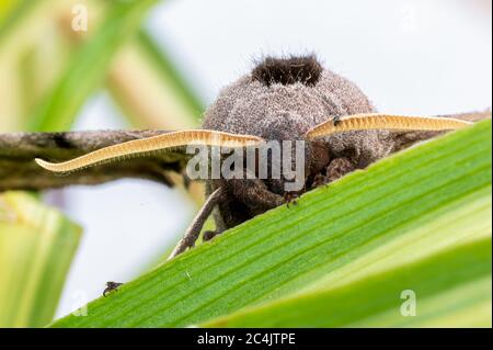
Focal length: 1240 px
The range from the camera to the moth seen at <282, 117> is 0.075m.
